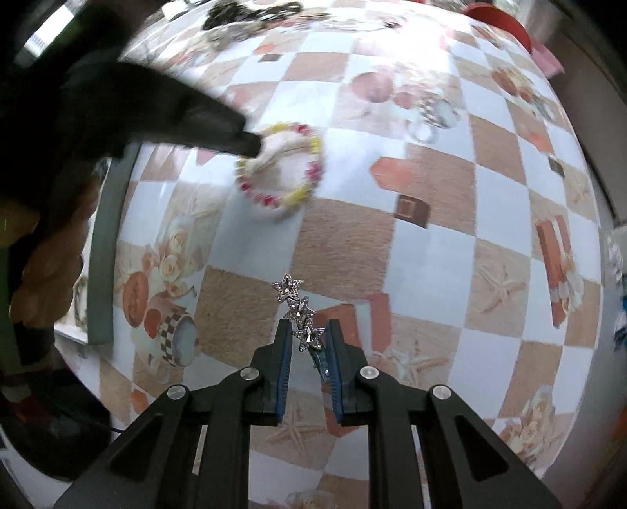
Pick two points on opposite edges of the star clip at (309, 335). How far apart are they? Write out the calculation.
Real span ≈ 1.6 cm
Edges: (308, 318), (311, 347)
Apparent span = √((311 − 308)² + (347 − 318)²) = 29 px
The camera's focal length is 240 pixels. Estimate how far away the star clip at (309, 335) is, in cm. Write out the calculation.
Depth = focal length × real span ÷ apparent span = 240 × 1.6 ÷ 29 = 13.2 cm
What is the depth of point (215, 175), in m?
0.19
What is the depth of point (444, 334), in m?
0.14
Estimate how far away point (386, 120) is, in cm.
17.1
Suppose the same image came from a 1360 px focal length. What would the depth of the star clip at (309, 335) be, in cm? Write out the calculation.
Depth = focal length × real span ÷ apparent span = 1360 × 1.6 ÷ 29 = 75.0 cm
